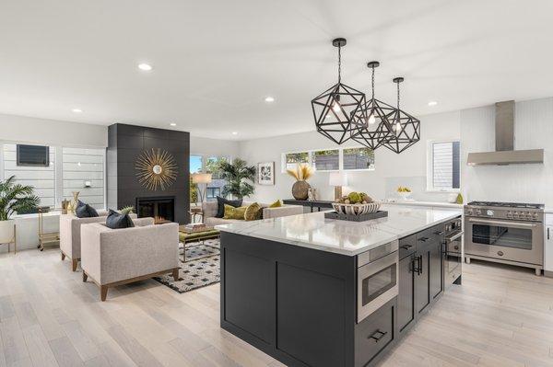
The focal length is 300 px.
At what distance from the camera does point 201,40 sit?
268 centimetres

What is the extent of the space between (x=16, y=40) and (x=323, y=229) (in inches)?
124

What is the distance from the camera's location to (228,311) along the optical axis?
8.35ft

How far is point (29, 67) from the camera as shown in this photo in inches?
130

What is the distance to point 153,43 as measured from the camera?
9.02 ft

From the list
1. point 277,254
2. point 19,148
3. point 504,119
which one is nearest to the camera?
point 277,254

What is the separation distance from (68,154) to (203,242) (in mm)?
3505

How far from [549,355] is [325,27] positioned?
303 centimetres

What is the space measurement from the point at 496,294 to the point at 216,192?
709 centimetres

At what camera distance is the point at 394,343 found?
2225mm

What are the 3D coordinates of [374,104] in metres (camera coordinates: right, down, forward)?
(0.96, -0.77, 2.96)

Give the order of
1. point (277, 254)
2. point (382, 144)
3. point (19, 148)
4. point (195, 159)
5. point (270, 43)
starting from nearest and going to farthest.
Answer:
point (277, 254), point (270, 43), point (382, 144), point (19, 148), point (195, 159)

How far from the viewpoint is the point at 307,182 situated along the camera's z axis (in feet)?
25.1

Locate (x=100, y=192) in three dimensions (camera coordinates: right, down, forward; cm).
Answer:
(-393, 21, 680)

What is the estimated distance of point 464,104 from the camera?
16.1ft

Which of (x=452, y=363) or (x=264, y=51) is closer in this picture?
(x=452, y=363)

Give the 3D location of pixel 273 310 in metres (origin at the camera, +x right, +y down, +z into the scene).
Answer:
(-0.02, 0.91, 2.16)

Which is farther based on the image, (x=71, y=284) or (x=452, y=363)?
(x=71, y=284)

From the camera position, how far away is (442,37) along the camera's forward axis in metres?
2.62

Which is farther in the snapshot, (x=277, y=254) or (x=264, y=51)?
(x=264, y=51)

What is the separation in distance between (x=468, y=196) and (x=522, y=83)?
1.98 meters

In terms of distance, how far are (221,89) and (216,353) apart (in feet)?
10.5

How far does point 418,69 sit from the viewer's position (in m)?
3.37
